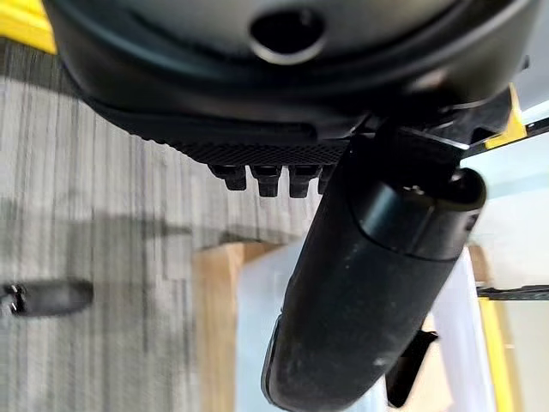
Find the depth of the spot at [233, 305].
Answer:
The range from the camera to the spot at [233, 305] is 0.484 meters.
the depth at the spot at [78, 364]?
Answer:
The picture puts the spot at [78, 364] at a depth of 0.470 meters.
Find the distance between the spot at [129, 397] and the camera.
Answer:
The estimated depth of the spot at [129, 397] from the camera is 0.504 meters.
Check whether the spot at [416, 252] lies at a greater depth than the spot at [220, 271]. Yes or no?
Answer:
no
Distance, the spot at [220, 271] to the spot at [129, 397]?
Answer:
The segment joining the spot at [220, 271] and the spot at [129, 397] has a length of 0.298 meters.
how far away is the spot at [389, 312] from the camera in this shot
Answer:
The spot at [389, 312] appears at a camera distance of 0.063 meters.
